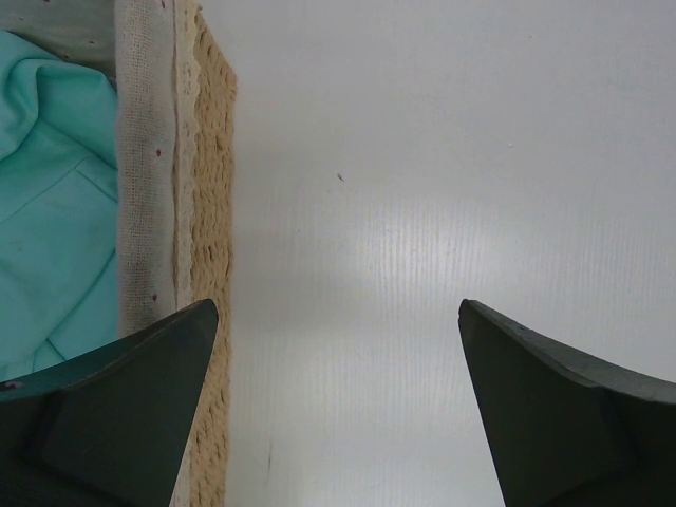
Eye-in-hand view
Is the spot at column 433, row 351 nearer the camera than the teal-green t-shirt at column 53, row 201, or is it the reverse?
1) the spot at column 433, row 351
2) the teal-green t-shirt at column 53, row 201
2
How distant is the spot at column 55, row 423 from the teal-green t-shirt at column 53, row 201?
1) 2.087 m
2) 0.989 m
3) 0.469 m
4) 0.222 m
4
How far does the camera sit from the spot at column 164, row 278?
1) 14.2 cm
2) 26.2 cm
1
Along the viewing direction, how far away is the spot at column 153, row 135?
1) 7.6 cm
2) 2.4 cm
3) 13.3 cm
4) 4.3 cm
3
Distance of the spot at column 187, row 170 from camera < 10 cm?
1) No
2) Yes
1
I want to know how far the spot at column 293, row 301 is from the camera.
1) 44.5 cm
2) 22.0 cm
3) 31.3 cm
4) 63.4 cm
3
